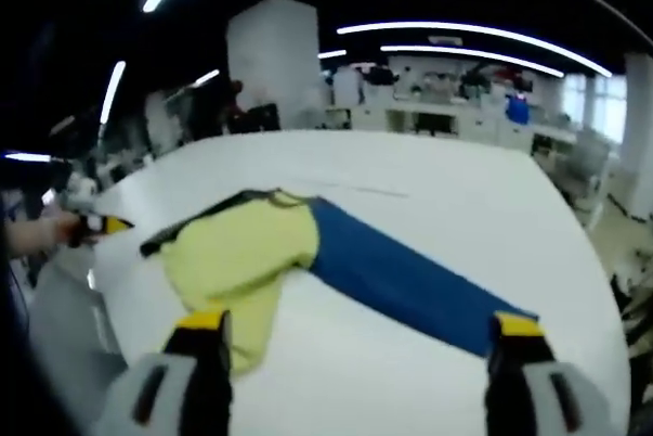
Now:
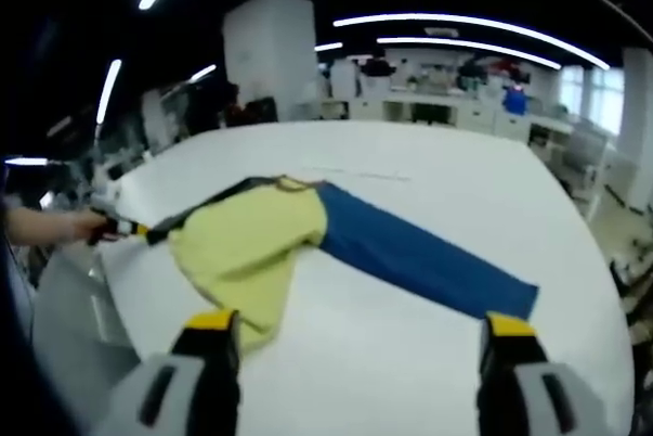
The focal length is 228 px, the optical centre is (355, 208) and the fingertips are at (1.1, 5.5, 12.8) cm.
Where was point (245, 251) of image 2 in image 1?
[235, 270]
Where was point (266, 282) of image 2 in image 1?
[254, 306]
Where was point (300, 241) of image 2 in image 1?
[290, 262]
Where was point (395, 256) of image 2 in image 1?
[387, 282]
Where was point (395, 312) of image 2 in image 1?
[384, 343]
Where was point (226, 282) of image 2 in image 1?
[216, 303]
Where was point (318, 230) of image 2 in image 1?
[309, 251]
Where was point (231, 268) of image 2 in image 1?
[220, 288]
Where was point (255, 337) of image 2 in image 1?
[243, 362]
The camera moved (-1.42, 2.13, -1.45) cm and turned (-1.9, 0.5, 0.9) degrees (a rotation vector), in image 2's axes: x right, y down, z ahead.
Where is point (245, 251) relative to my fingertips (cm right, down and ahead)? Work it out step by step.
Match in image 1: (235, 270)
Lens distortion: too large to triangulate
Depth ≈ 32.1 cm
Right of the camera ≈ -17.2 cm
Down from the camera ≈ 6.7 cm
From the fingertips = (right, down, depth) − fingertips = (-17.2, 6.7, 32.1) − (1.1, 5.5, 12.8) = (-18.3, 1.2, 19.3) cm
If I closed now, would that point be between the fingertips? no
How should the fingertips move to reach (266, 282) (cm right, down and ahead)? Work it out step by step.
Match in image 1: (254, 306)
Lens distortion: too large to triangulate
Depth ≈ 27.0 cm
Right of the camera ≈ -11.6 cm
Down from the camera ≈ 9.7 cm
From the fingertips = (right, down, depth) − fingertips = (-11.6, 9.7, 27.0) − (1.1, 5.5, 12.8) = (-12.7, 4.2, 14.2) cm
If I closed now, would that point be between the fingertips? no
